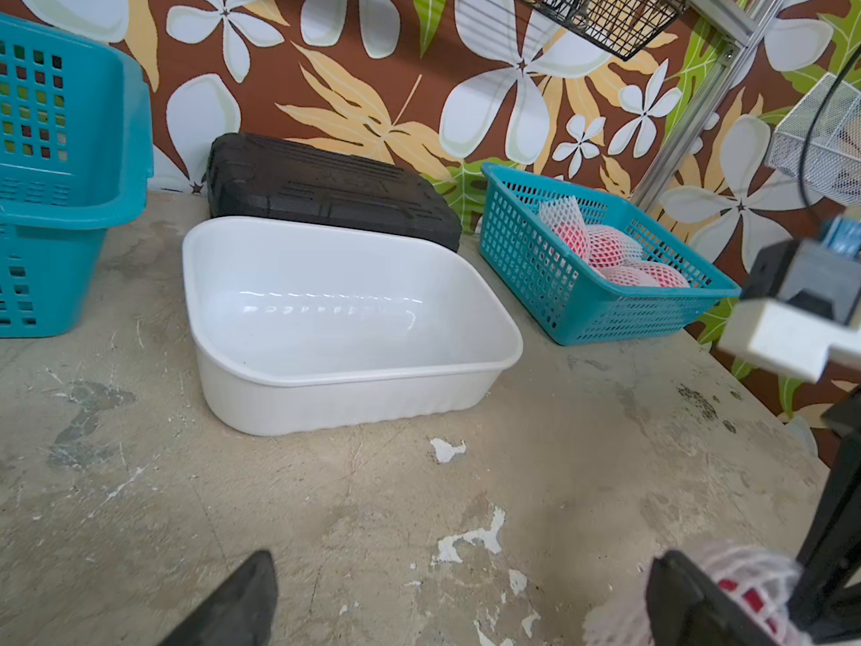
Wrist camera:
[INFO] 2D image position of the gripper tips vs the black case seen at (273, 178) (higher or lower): lower
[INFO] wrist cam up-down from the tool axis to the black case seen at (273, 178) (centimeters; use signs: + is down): -1.7
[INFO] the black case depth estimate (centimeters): 39.9
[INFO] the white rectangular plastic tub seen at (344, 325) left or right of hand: left
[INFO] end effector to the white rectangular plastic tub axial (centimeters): 28.9
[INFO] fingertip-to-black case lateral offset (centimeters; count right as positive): -17.3
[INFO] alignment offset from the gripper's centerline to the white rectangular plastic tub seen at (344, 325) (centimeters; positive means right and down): [-10.8, 9.0]
